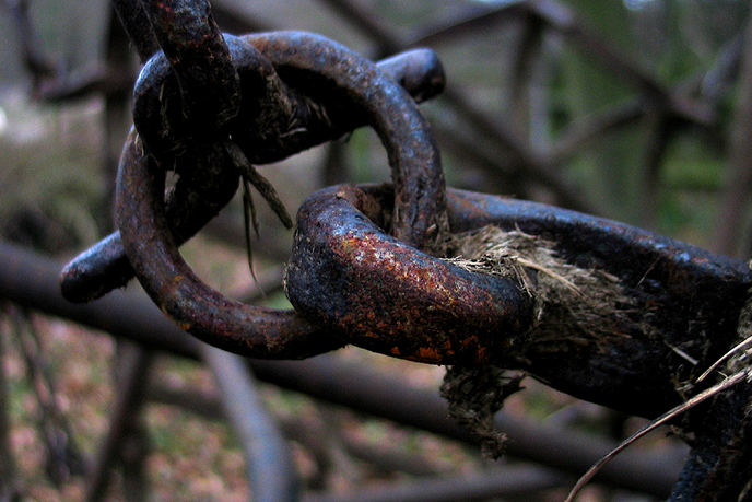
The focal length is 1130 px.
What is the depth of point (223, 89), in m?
0.20
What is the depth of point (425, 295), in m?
0.20
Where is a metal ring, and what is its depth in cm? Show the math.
Location: (254, 319)
Opposite edges: (159, 303), (414, 106)
Size in the image = √((414 - 159)² + (303 - 106)²) = 322 px
Actual size ≈ 6.2 cm
Depth = focal length · actual size / size in the image = 1130 · 6.2 / 322 = 21.8 cm
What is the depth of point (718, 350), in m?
0.23
